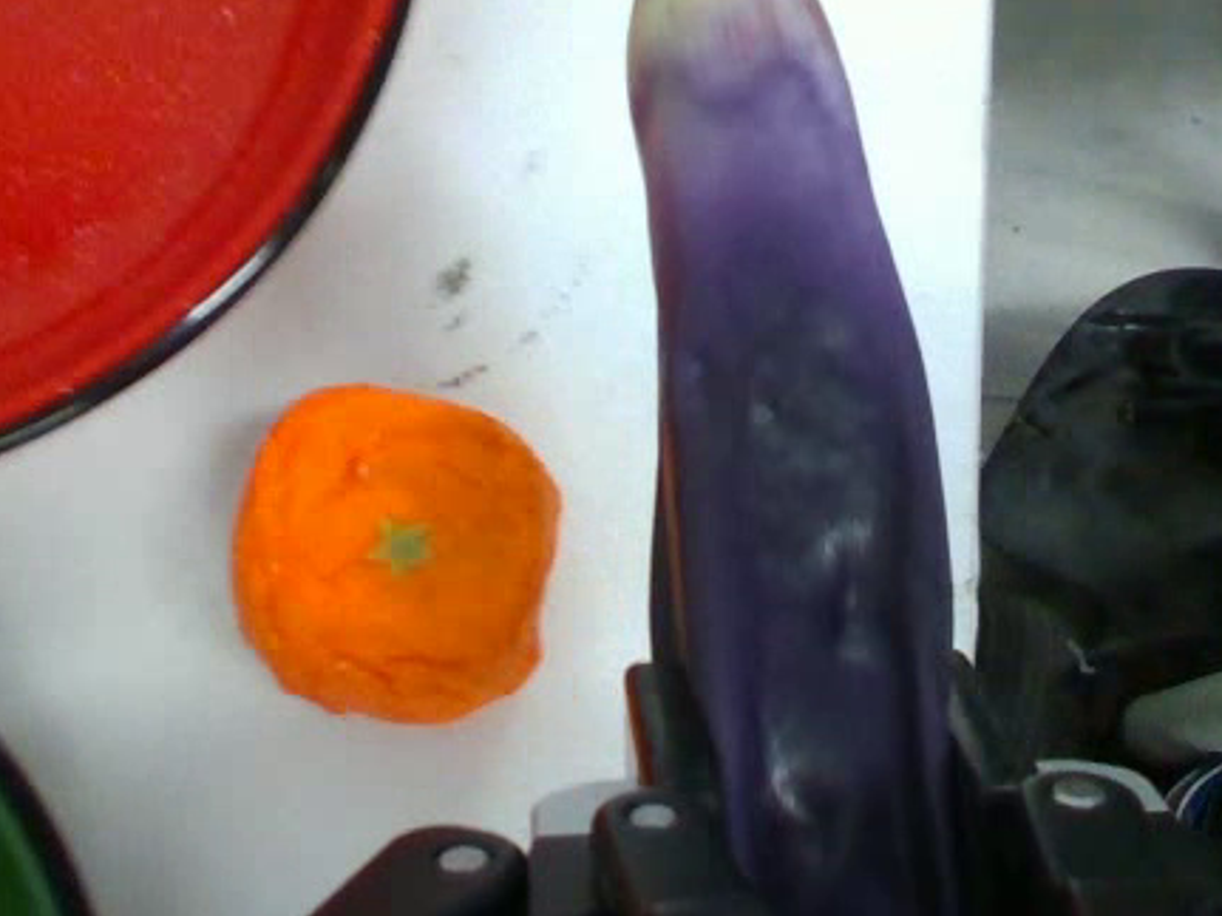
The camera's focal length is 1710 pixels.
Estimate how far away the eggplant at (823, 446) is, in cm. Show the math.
True size ≈ 2.8 cm
Edge pixels: (662, 457), (934, 440)
Apparent size = sqrt((934 - 662)^2 + (457 - 440)^2) = 273 px
Depth = focal length * true size / apparent size = 1710 * 2.8 / 273 = 17.5 cm
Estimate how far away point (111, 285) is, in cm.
33.3
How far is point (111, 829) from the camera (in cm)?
32.2
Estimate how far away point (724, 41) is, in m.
0.19
